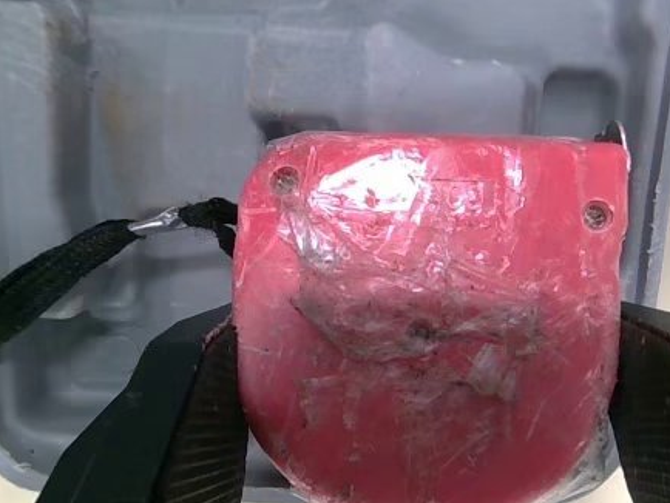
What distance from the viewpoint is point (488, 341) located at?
7.9cm

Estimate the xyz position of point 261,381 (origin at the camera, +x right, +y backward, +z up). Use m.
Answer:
(-0.010, -0.082, -0.018)

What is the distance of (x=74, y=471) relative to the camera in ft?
0.202

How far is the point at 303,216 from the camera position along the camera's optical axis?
83 mm

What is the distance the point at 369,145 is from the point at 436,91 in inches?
0.95

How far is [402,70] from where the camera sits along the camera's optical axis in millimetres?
100

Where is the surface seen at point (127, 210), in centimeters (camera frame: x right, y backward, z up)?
(-3.6, -10.8, 0.7)

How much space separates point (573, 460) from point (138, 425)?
2.20 inches

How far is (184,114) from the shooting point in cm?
10.6

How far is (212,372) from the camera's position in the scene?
0.079 meters

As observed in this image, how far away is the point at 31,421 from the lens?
4.42 inches

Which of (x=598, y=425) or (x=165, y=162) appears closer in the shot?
(x=598, y=425)

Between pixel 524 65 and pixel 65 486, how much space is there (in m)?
0.092

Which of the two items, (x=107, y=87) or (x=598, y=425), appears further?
(x=107, y=87)

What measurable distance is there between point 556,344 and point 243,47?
7.1 centimetres

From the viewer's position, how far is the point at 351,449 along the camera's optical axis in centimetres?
8.0

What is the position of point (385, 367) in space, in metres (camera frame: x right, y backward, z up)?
(0.007, -0.080, -0.016)

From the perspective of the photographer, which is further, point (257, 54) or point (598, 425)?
point (257, 54)

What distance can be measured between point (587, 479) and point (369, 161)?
65 millimetres

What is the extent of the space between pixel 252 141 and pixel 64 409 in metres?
0.061

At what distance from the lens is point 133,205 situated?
0.108m
